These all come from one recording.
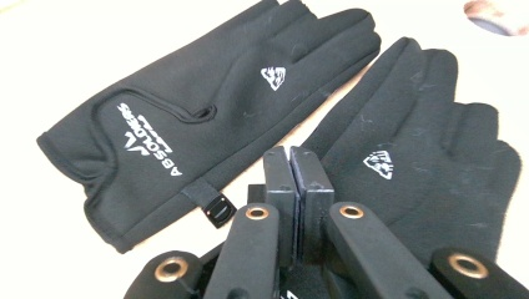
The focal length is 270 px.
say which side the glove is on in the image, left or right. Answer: left
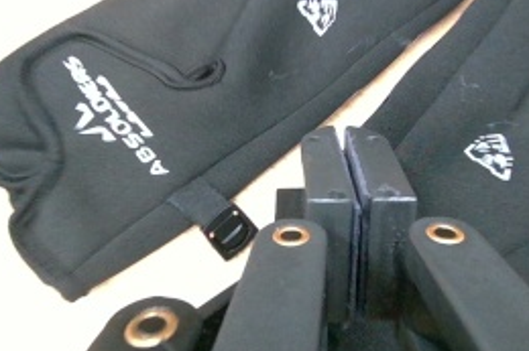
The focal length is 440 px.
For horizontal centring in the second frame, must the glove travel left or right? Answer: right
